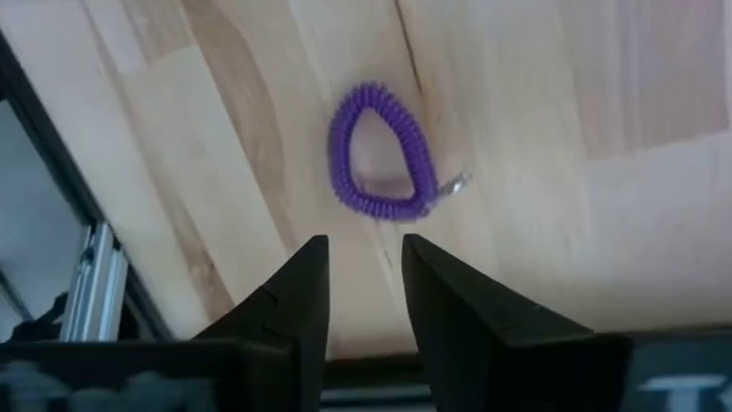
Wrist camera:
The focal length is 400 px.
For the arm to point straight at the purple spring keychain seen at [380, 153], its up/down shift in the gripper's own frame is 1.1 cm up.
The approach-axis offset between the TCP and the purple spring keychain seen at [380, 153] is 6.4 cm.
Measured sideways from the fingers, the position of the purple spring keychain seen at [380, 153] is 0.8 cm to the right.
